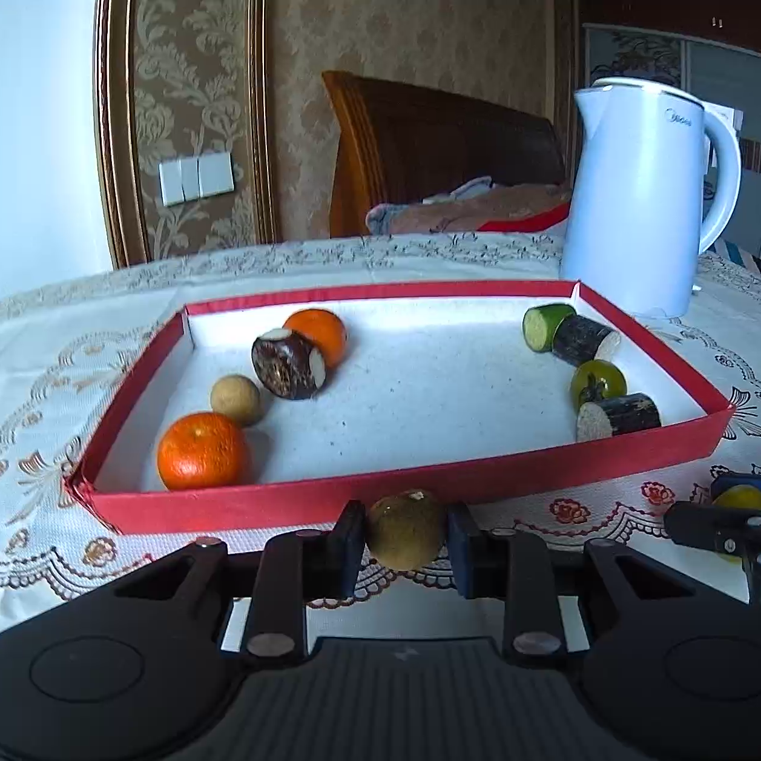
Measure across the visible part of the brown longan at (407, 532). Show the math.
Physical size ≈ 2.6 cm
Opposite edges: (407, 492), (407, 572)
Size in the image = 572 − 492 = 80 px
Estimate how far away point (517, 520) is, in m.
0.185
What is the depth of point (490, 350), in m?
0.308
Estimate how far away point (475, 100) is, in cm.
151.4
